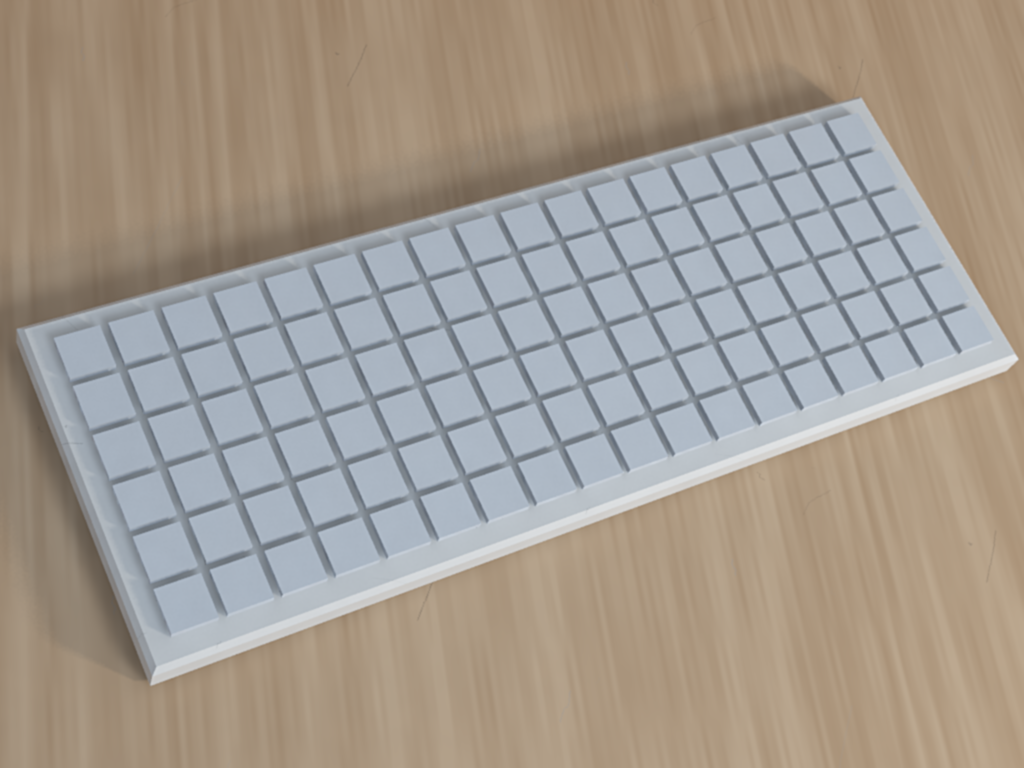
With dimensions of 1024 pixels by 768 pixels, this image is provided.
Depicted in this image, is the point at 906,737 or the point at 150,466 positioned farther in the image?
the point at 906,737

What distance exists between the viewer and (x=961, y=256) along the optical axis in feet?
2.365

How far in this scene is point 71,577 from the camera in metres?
0.569

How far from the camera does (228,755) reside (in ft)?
1.824

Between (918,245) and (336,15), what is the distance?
25.0 cm

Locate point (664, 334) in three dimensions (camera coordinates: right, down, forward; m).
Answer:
(0.057, -0.018, 0.647)

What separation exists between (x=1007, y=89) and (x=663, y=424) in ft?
0.850

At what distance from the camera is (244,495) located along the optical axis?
581 mm

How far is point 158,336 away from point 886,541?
277 millimetres

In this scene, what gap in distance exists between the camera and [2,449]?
58.2 centimetres

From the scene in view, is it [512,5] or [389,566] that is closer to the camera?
[389,566]

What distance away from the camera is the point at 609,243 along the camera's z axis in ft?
2.175

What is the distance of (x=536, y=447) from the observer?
61.3cm

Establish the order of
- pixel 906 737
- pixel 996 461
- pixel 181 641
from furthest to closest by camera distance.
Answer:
pixel 996 461 → pixel 906 737 → pixel 181 641

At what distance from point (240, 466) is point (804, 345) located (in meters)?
0.220

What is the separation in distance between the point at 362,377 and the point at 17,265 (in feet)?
0.419

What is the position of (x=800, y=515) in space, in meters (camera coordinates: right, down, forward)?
(0.107, 0.049, 0.647)

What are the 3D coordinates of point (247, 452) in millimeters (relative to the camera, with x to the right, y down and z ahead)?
(-89, 23, 585)

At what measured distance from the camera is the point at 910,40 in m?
0.768

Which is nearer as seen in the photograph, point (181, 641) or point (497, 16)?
point (181, 641)

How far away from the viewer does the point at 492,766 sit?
57.6cm

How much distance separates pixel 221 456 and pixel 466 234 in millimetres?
128

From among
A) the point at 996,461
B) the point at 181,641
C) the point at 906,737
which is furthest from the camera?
the point at 996,461
